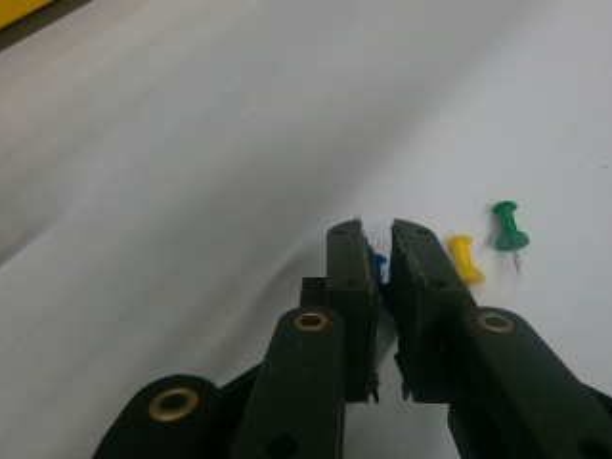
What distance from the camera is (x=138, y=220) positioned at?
123mm

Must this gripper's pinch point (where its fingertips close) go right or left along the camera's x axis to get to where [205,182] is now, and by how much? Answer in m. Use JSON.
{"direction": "left", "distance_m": 0.049}

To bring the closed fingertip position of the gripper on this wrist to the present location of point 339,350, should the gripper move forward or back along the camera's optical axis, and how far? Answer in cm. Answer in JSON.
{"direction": "back", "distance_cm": 4.9}

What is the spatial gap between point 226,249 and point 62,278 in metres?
0.044

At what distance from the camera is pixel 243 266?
117 millimetres

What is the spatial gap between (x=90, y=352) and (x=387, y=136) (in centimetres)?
10.5

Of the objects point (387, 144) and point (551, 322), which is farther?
point (387, 144)

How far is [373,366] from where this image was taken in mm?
81

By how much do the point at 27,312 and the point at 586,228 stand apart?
0.520 feet

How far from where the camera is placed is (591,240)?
118mm

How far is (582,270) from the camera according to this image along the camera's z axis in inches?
4.49

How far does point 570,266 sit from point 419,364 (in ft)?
0.229

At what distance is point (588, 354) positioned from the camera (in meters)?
0.104

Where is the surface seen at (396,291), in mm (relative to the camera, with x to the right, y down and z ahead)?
(19, 13, 87)

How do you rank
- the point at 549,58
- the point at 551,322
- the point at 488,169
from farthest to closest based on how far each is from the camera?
1. the point at 549,58
2. the point at 488,169
3. the point at 551,322

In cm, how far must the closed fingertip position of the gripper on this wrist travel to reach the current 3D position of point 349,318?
4.0

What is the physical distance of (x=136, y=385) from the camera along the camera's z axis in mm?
104

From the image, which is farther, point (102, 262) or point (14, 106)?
point (14, 106)

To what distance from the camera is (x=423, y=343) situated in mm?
75

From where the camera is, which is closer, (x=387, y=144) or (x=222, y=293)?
(x=222, y=293)

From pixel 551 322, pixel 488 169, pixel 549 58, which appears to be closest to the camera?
pixel 551 322

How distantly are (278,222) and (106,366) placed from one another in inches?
2.24

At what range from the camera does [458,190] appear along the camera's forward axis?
12.6 centimetres

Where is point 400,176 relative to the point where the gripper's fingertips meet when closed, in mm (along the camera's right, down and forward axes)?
(11, -24, 16)

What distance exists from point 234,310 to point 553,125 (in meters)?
0.122

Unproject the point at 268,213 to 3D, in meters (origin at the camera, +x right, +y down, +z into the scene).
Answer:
(-0.011, -0.005, 0.124)

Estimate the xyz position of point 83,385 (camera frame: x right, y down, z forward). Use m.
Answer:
(-0.054, 0.038, 0.104)
